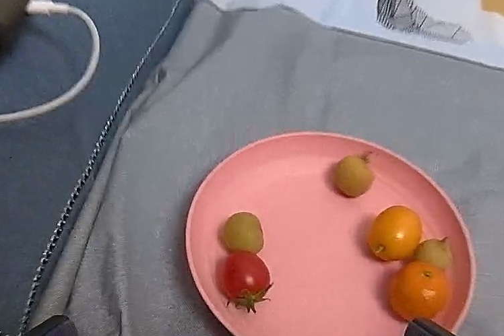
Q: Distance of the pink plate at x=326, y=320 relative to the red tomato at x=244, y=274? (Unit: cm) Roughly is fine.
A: 6 cm
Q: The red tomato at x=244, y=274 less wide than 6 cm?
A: yep
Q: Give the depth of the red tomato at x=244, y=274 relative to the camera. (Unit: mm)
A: 304 mm
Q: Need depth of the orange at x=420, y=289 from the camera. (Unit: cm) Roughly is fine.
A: 30 cm
